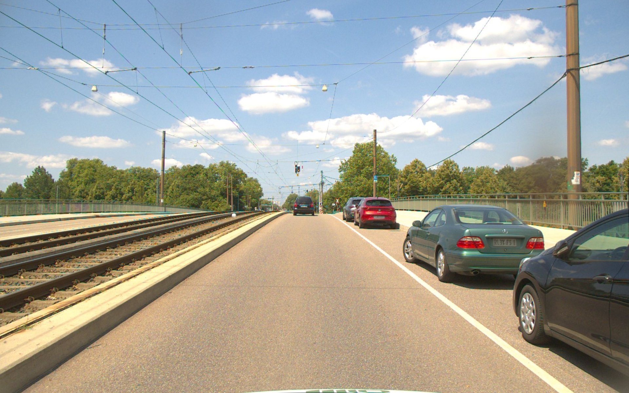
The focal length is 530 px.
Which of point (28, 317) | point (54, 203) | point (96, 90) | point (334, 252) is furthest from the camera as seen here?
point (54, 203)

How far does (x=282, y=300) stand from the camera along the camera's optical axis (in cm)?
763

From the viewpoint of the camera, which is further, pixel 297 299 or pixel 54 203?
pixel 54 203

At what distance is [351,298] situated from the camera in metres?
8.00

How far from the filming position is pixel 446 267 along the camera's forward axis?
9434mm

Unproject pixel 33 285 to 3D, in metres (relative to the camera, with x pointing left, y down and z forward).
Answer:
(4.50, 1.38, 8.31)

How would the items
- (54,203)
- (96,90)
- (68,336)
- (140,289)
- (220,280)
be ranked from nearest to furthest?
(68,336), (140,289), (220,280), (96,90), (54,203)

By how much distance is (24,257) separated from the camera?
10.7m

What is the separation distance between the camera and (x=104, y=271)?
9.17 m

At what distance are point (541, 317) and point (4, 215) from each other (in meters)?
38.9

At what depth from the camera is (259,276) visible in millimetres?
9897

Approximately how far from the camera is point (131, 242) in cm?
1509

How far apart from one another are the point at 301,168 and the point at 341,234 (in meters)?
55.9

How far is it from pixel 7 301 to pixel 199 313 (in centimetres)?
222

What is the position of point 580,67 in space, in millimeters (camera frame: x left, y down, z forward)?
(-8977, -4114, 18227)

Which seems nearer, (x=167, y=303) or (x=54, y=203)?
(x=167, y=303)

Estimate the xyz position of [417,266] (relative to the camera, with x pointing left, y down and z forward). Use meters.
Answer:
(-2.14, 1.54, 11.62)

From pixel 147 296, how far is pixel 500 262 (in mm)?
5594

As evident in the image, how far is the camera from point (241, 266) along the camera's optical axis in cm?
1116

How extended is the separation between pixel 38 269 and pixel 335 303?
231 inches

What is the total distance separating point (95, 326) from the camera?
5.45m

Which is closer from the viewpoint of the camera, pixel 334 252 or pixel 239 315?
pixel 239 315

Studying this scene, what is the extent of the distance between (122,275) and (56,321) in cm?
347
